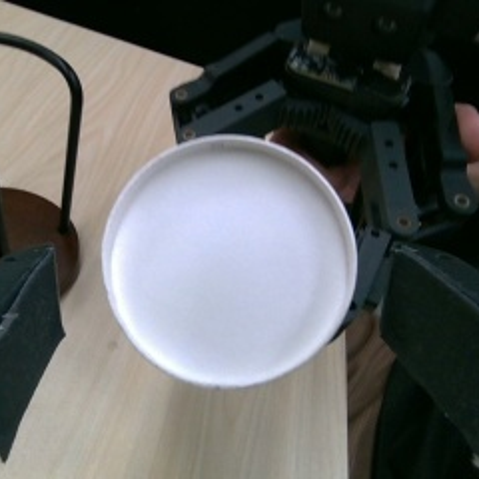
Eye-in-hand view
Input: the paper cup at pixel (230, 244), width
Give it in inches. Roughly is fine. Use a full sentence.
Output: The true width of the paper cup at pixel (230, 244) is 2 inches.
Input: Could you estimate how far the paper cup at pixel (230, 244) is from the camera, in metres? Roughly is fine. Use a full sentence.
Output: The distance between the lens and the paper cup at pixel (230, 244) is 0.09 metres.
